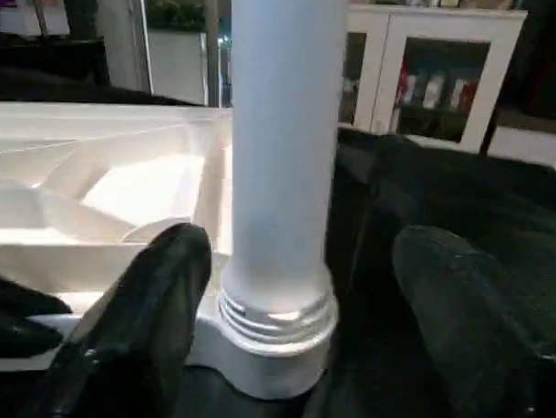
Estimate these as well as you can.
Estimate the distance between the camera and the corner socket @ (273,354). Answer in meters. Leave out the unit.
0.155

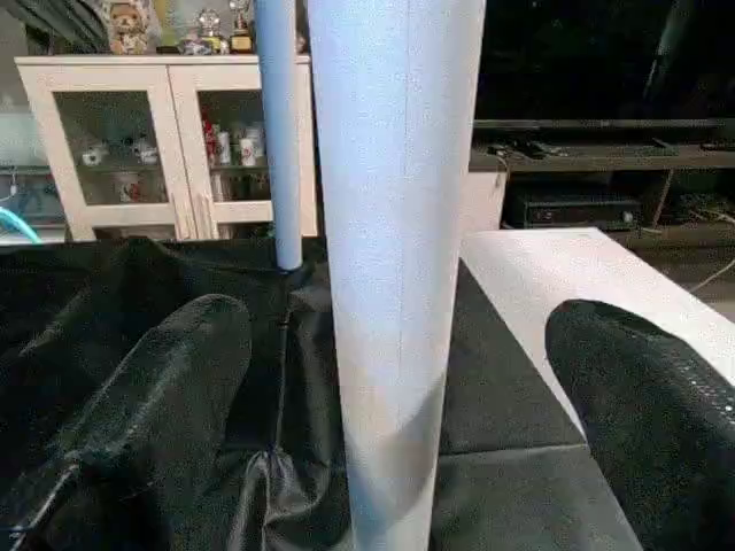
Estimate the distance between the camera and the point at (99,375). Answer in meters. Leave out the unit.
0.314

